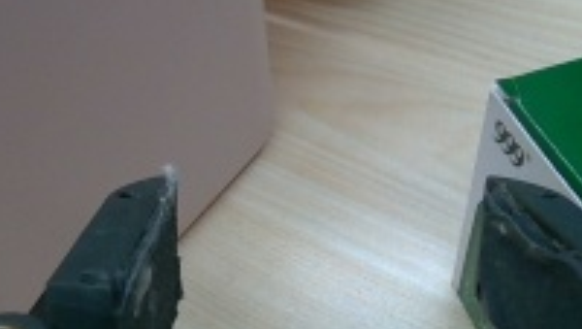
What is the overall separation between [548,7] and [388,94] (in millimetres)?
90

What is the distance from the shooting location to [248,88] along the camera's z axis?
0.663 ft

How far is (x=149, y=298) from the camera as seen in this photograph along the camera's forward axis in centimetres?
7.9

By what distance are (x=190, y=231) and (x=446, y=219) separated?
8.2 centimetres

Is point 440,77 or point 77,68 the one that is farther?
point 440,77

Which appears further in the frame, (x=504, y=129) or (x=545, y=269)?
(x=504, y=129)

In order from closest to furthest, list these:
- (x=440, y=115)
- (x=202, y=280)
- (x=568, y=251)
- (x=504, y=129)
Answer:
1. (x=568, y=251)
2. (x=504, y=129)
3. (x=202, y=280)
4. (x=440, y=115)

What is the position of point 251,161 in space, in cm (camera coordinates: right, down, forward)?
(-1.4, -0.1, 22.5)

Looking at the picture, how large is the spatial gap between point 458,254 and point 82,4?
0.116 m

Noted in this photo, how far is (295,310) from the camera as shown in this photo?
183 mm

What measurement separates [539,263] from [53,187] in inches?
4.29

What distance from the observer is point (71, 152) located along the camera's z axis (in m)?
0.147

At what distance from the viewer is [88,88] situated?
14.4cm

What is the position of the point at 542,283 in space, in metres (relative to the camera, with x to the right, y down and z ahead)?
(0.032, 0.015, 0.081)

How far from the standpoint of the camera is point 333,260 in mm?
194

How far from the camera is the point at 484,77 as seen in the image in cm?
24.8

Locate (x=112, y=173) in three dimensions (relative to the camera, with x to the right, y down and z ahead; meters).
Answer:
(-0.046, 0.002, 0.161)

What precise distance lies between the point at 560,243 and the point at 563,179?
39 millimetres

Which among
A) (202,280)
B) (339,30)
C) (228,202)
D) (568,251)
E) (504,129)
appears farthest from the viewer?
(339,30)

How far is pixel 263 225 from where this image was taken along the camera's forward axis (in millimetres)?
205

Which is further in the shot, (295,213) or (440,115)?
(440,115)

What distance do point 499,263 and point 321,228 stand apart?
0.111m

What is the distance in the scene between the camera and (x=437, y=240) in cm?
19.7
